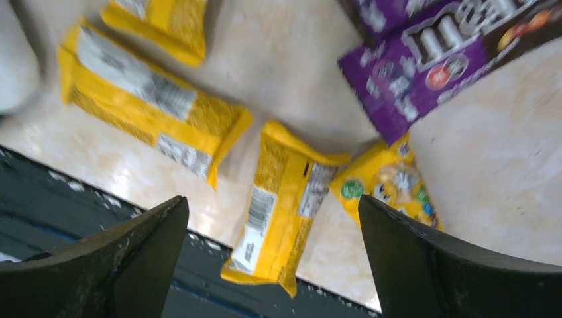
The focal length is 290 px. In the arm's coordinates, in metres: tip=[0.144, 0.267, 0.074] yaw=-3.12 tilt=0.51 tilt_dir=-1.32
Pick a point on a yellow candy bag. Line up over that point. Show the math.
Yellow candy bag: pixel (295, 173)
Spot straight below the gripper: (283, 165)
Error right in the picture ~ 0.009 m
Error up in the picture ~ -0.005 m
Picture right, in the arm's axes = (cos(yaw), sin(yaw)) = (cos(-3.12), sin(-3.12)) = (-1.000, -0.022)
Picture up, in the arm's axes = (-sin(yaw), cos(yaw)) = (0.022, -1.000)
Move = error right * picture right + error up * picture up = 0.009 * (-1.000, -0.022) + (-0.005) * (0.022, -1.000) = (-0.009, 0.005) m
Goal = tip + move = (0.144, 0.267) + (-0.009, 0.005) = (0.135, 0.272) m
Distance to move = sqrt((-0.009)**2 + 0.005**2) = 0.010 m
Lined up before the move (within 0.02 m)? 0.010 < 0.02, so yes
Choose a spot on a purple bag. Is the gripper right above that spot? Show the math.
Purple bag: pixel (467, 36)
Spot straight below the gripper: (283, 165)
Error right in the picture ~ 0.096 m
Error up in the picture ~ 0.082 m
Picture right, in the arm's axes = (cos(yaw), sin(yaw)) = (cos(-3.12), sin(-3.12)) = (-1.000, -0.022)
Picture up, in the arm's axes = (-sin(yaw), cos(yaw)) = (0.022, -1.000)
Move = error right * picture right + error up * picture up = 0.096 * (-1.000, -0.022) + 0.082 * (0.022, -1.000) = (-0.094, -0.084) m
Goal = tip + move = (0.144, 0.267) + (-0.094, -0.084) = (0.050, 0.183) m
Distance to move = sqrt((-0.094)**2 + (-0.084)**2) = 0.126 m
Lined up (within 0.02 m)? 0.126 >= 0.02, so no
